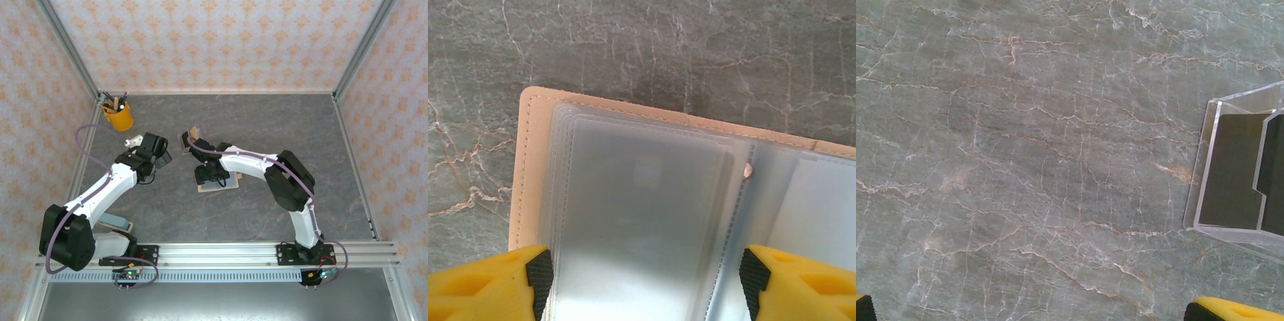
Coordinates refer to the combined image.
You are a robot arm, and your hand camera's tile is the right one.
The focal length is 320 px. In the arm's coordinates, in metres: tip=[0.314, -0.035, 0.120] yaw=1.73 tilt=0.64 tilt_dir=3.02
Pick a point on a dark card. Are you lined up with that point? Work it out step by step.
Dark card: pixel (1232, 169)
Spot straight below the gripper: (996, 276)
Offset right in the image: about 0.160 m
Offset up in the image: about 0.070 m
Image right, in the arm's axes = (cos(yaw), sin(yaw)) = (cos(1.73), sin(1.73)) = (-0.159, 0.987)
Image up, in the arm's axes = (-sin(yaw), cos(yaw)) = (-0.987, -0.159)
Move = offset right * image right + offset up * image up = 0.160 * (-0.159, 0.987) + 0.070 * (-0.987, -0.159) = (-0.095, 0.147) m
New position = tip + move = (0.314, -0.035) + (-0.095, 0.147) = (0.219, 0.112) m
Distance to move = sqrt((-0.095)^2 + 0.147^2) = 0.175 m
Lined up (within 0.02 m)? 0.175 >= 0.02, so no
